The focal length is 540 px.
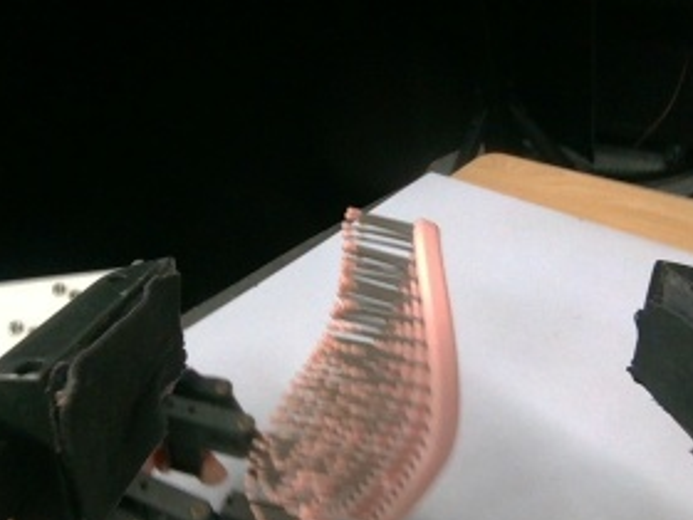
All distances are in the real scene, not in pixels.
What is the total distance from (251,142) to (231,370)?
88.5cm

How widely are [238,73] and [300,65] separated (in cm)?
15.6

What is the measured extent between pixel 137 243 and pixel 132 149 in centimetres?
20.8

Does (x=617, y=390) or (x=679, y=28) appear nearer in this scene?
(x=617, y=390)

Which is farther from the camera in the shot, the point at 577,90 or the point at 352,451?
the point at 577,90

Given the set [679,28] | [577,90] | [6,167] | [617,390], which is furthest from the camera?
[577,90]

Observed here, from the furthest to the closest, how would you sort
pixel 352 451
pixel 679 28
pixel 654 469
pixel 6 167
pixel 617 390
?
pixel 679 28 > pixel 6 167 > pixel 617 390 > pixel 654 469 > pixel 352 451

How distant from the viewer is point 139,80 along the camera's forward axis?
41.60 inches

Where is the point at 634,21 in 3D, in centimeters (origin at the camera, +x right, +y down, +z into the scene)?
(69.5, -57.6, 127.6)

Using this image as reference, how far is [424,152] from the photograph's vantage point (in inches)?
61.37

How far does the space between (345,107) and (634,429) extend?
1159 millimetres

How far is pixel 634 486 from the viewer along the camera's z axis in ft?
0.954

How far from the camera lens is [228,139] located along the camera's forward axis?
1.214 metres

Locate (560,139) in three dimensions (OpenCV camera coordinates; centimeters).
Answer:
(60.9, -34.2, 151.9)

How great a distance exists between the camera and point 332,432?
6.53 inches

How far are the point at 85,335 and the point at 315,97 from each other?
129.6 cm

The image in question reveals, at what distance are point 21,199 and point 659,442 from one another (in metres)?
1.071

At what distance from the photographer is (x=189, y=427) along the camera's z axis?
230mm

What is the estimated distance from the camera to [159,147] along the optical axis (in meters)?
1.128

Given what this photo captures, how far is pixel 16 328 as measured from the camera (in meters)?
0.182

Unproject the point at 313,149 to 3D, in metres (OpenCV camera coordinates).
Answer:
(-0.084, -0.276, 1.351)

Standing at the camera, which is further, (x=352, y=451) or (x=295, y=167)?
(x=295, y=167)

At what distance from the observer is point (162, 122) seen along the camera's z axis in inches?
43.77
